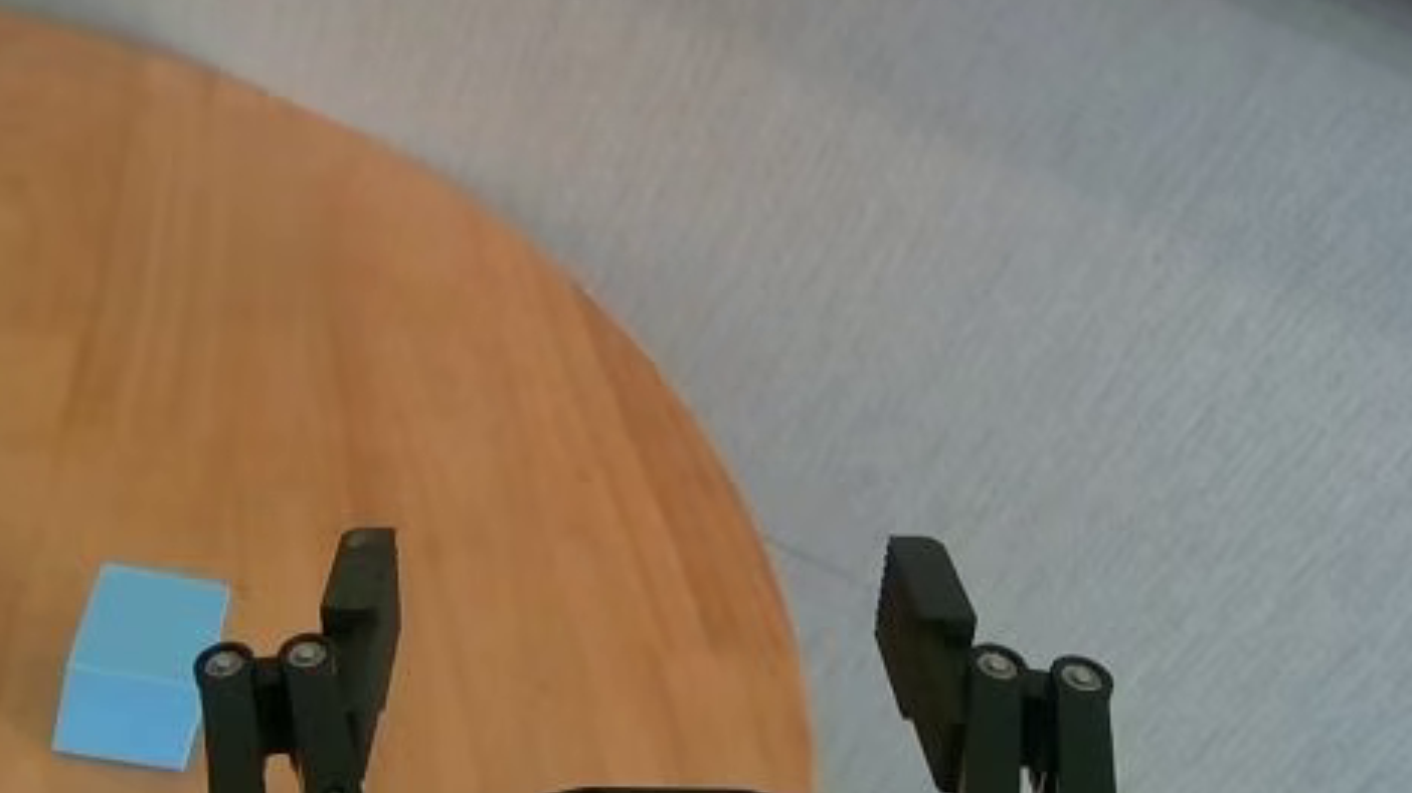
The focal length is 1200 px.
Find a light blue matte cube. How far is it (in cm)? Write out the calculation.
Location: (131, 710)
Edges: (123, 760), (157, 573)
Size in the image = √((157 − 123)² + (760 − 573)²) = 190 px
True size ≈ 4.1 cm
Depth = focal length × true size ÷ size in the image = 1200 × 4.1 ÷ 190 = 25.9 cm
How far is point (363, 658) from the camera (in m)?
0.147
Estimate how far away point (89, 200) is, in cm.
45.5
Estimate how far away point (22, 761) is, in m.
0.260
